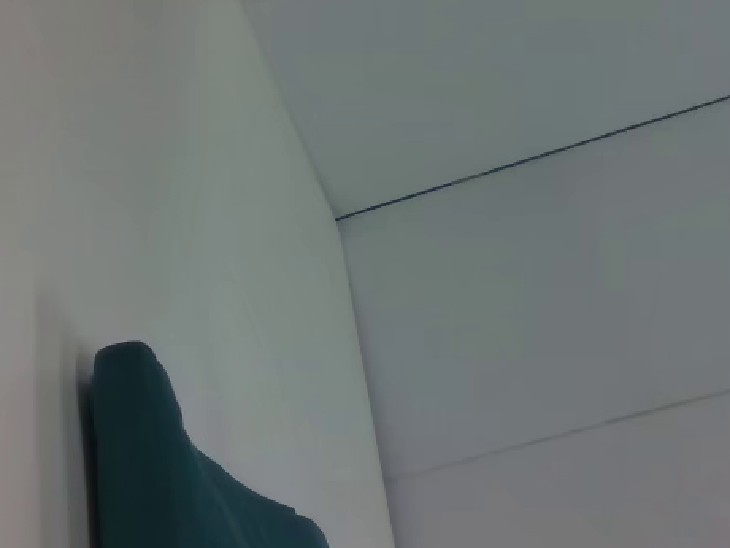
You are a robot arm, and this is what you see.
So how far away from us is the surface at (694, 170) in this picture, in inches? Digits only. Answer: 44.6
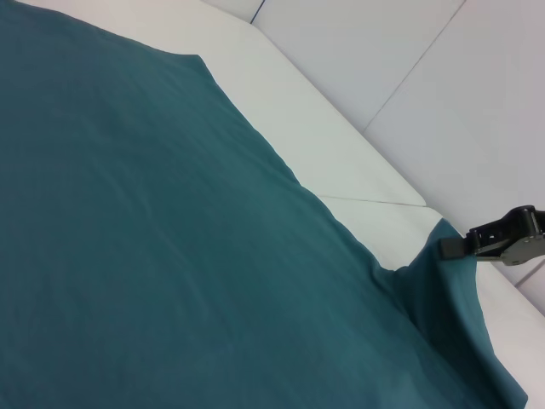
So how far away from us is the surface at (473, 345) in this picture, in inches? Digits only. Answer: 18.8
